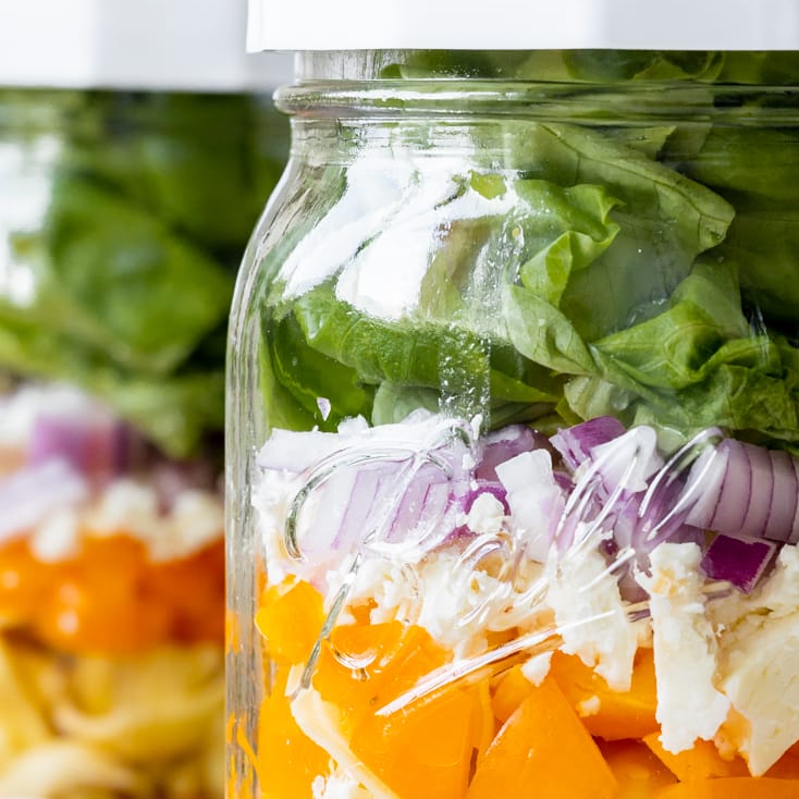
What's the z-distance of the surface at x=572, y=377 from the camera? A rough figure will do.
roughly 419 millimetres

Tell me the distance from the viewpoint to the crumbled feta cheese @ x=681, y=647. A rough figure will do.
roughly 418 millimetres

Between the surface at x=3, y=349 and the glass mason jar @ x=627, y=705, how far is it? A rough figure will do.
roughly 162 millimetres

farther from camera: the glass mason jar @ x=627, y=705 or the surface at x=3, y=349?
the surface at x=3, y=349

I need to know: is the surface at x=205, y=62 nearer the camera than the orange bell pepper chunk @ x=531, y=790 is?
no

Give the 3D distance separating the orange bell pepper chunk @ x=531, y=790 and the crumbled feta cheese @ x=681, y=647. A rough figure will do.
roughly 24 millimetres

